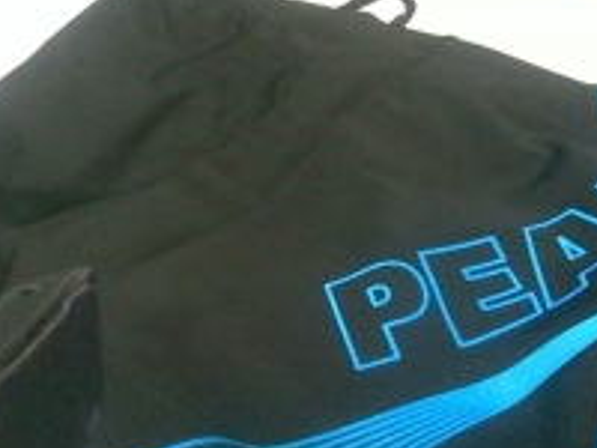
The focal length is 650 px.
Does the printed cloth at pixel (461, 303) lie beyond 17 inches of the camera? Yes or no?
No

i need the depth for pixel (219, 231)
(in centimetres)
26.0 centimetres

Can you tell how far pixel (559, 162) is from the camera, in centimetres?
26.3 centimetres

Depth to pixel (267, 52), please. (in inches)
13.3 inches

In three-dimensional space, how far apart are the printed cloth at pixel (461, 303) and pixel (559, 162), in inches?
3.2 inches

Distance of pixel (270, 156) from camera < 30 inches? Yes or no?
Yes

